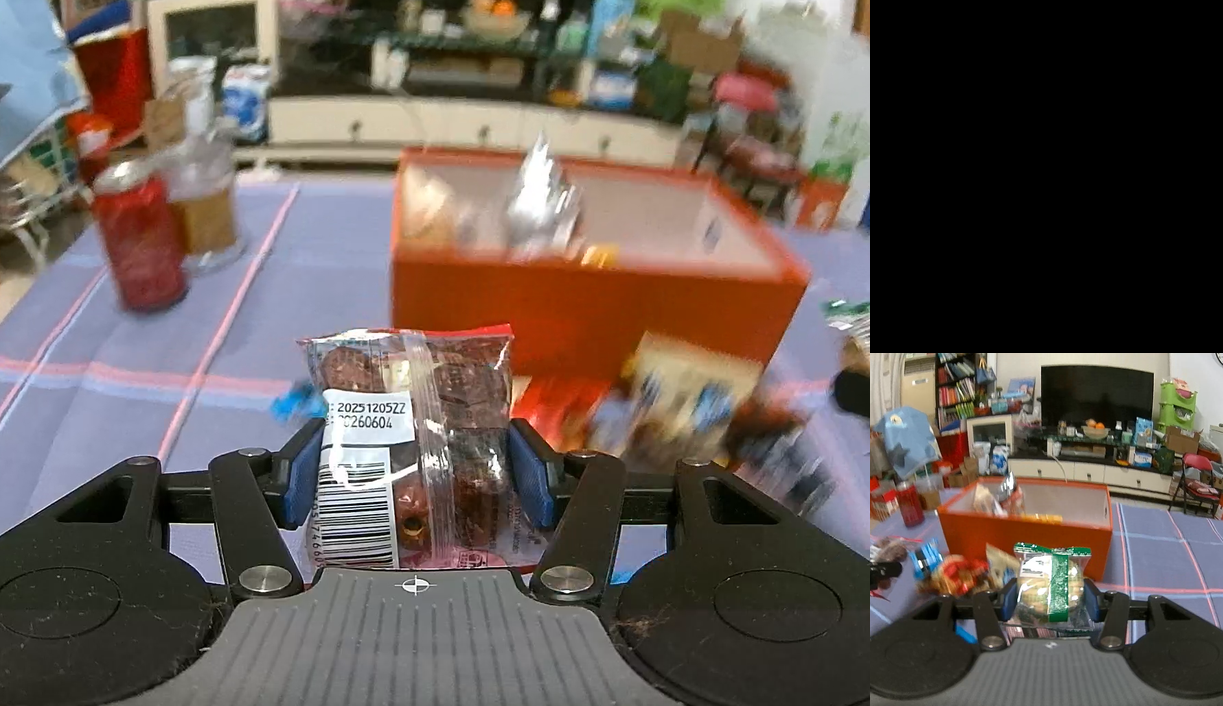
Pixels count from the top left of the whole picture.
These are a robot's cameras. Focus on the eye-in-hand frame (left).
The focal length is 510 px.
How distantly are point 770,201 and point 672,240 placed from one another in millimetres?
1669

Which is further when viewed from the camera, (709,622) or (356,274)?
(356,274)

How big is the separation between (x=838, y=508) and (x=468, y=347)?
0.305 metres

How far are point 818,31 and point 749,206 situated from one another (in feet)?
2.607

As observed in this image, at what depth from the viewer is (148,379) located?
0.324m

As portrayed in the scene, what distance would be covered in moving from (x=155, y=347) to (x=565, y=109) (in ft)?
4.843

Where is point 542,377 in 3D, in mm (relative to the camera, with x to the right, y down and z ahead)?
(70, 17, 329)

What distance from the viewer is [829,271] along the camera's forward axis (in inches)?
20.07

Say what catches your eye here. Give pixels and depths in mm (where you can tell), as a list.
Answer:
- glass jar (205, 208)
- red can (136, 236): 334 mm
- open orange box (590, 299): 288 mm
- silver foil bag (537, 192): 325 mm

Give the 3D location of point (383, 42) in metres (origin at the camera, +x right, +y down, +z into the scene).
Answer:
(-0.158, -0.967, 1.388)

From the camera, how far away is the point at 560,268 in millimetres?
274

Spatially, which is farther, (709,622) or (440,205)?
(440,205)

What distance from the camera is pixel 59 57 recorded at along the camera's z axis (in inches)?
36.25

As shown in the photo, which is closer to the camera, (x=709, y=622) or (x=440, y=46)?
(x=709, y=622)

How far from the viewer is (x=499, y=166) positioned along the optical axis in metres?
0.401

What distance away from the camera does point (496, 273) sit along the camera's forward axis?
27.6 cm

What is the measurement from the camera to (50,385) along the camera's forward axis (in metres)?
0.308

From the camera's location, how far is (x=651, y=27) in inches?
60.15
